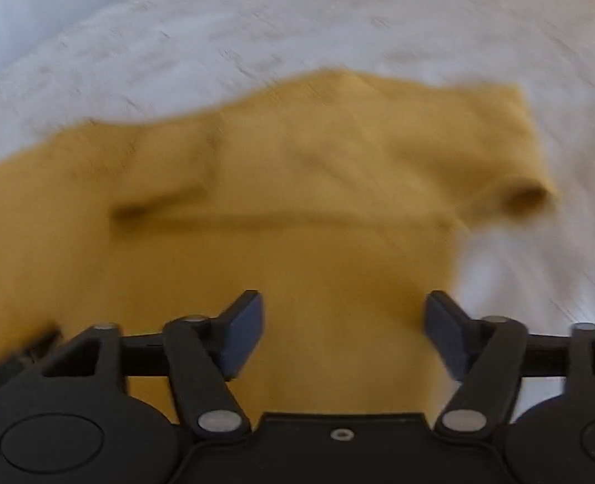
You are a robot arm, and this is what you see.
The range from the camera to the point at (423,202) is 20.3 cm.
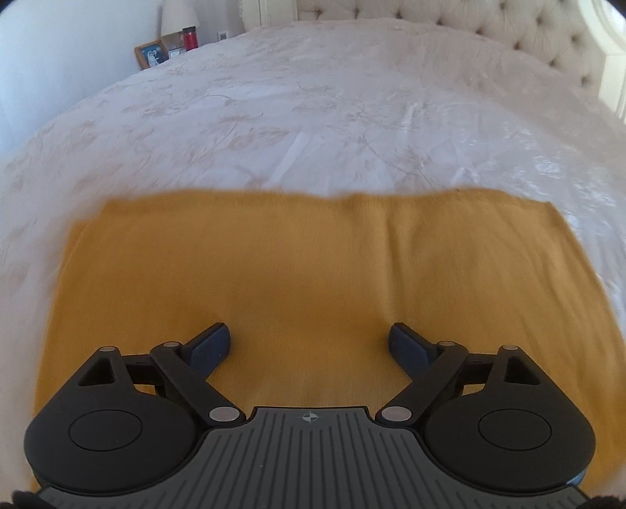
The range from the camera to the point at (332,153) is 26.0 cm.
